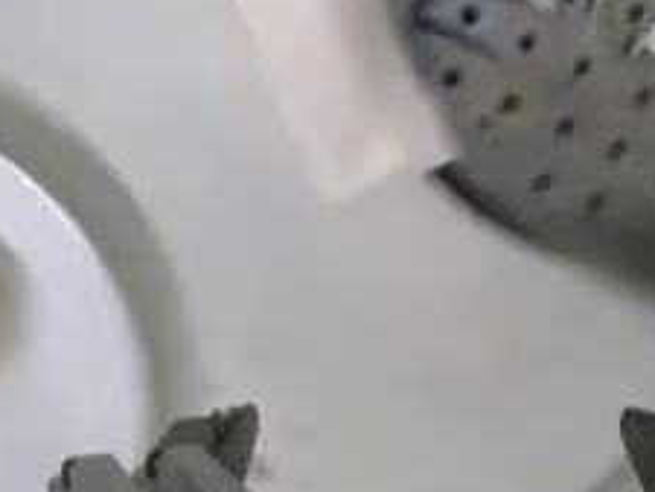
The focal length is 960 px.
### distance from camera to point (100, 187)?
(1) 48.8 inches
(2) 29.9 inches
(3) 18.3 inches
3

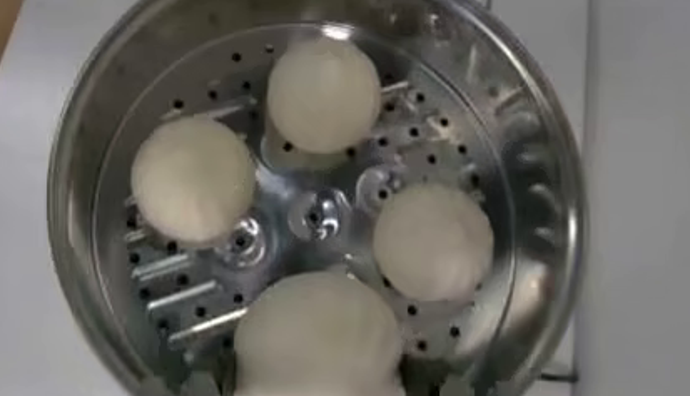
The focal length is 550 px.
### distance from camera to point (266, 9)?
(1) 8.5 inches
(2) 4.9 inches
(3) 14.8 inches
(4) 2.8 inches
3

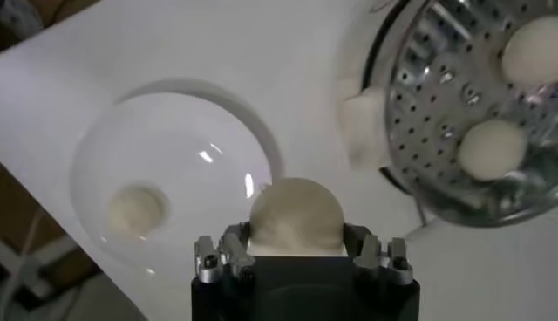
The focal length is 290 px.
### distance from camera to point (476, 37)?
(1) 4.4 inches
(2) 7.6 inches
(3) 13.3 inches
3

